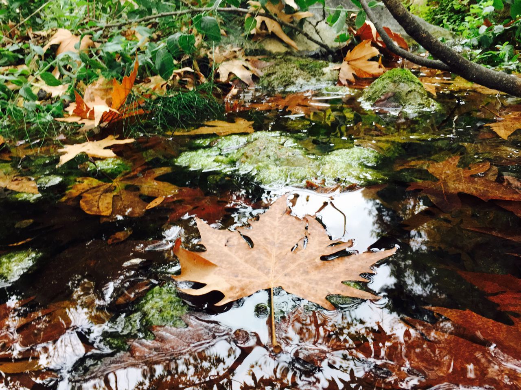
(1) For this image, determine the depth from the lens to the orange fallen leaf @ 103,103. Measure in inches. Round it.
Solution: 29 inches
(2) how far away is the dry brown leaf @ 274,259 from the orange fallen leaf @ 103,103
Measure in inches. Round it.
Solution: 21 inches
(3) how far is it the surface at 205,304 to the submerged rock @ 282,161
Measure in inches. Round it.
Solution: 11 inches
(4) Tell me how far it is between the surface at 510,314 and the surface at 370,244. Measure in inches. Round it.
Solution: 5 inches
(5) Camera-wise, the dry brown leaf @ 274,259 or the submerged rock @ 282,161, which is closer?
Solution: the dry brown leaf
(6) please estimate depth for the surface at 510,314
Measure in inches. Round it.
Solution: 13 inches
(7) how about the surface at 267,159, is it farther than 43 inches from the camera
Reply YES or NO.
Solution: NO
